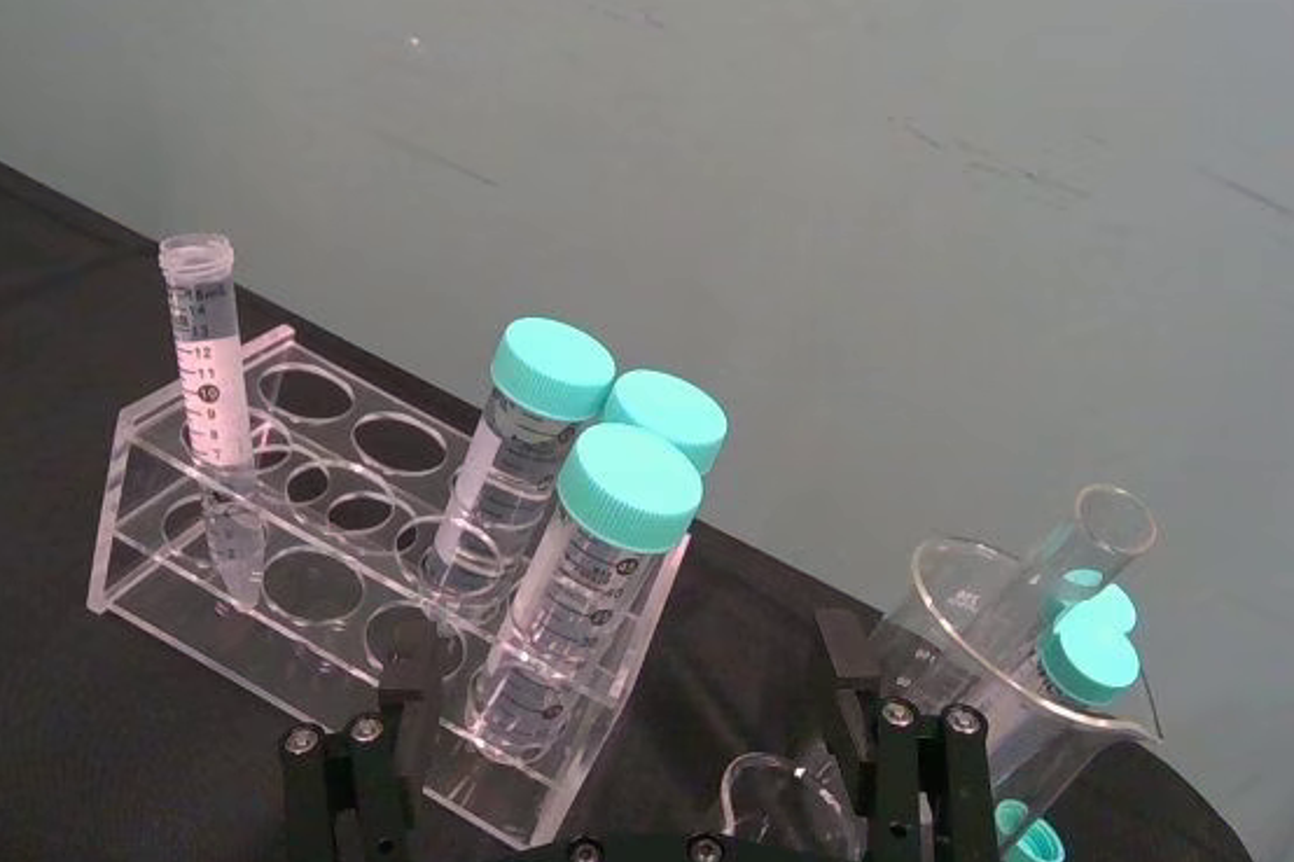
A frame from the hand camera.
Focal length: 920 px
Operator: What width must the gripper clear to close on the test tube located at (x=197, y=262) (centimetres)? Answer in JSON.
Robot: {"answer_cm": 1.6}
